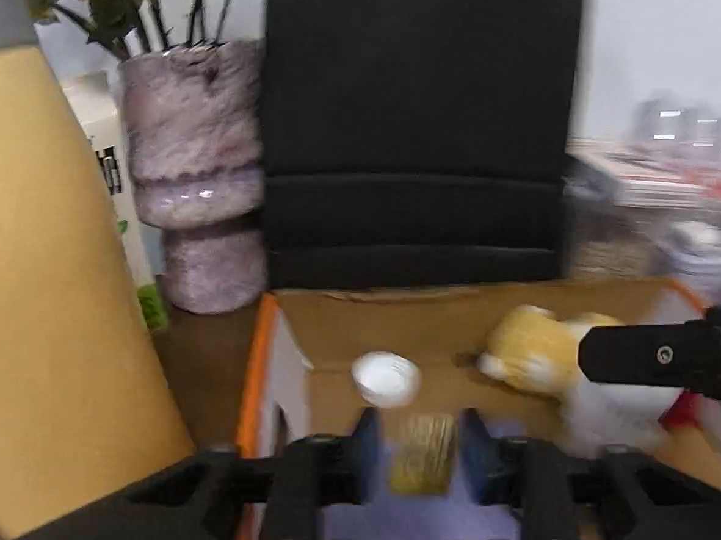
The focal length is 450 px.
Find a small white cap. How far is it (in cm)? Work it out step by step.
Location: (387, 379)
Edges: (385, 351), (385, 409)
Size in pixels = 409 - 351 = 58 px
Physical size ≈ 4.2 cm
Depth = focal length × physical size / size in pixels = 450 × 4.2 / 58 = 32.6 cm
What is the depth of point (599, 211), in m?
0.371
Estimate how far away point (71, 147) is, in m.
0.120
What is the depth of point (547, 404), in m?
0.306
